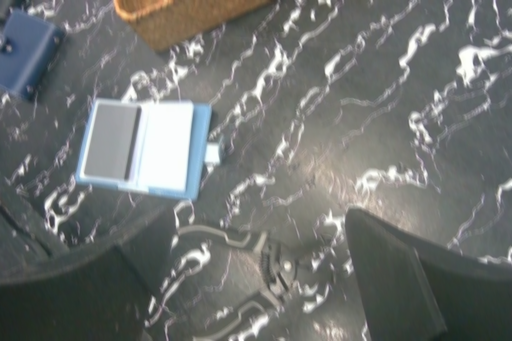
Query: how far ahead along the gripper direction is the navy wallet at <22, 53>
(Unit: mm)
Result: 291 mm
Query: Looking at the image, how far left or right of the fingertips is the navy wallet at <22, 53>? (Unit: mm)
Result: left by 298 mm
